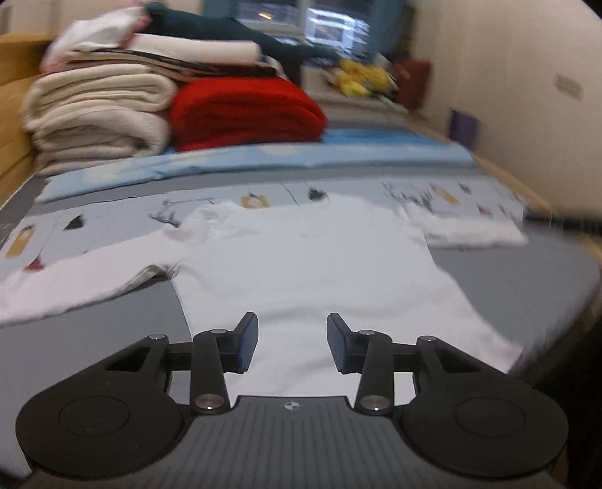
Q1. How far is the grey bed @ (529, 271) from where the picture was taken?
A1. About 53.4 cm from the camera.

Q2. Say how far the grey bed @ (529, 271) is from the point at (222, 190).
A2. My estimate is 81.5 cm.

Q3. Does the gap between the lens and the point at (312, 403) exceed 10 cm? Write 1 for yes and 0 for no.
A3. 0

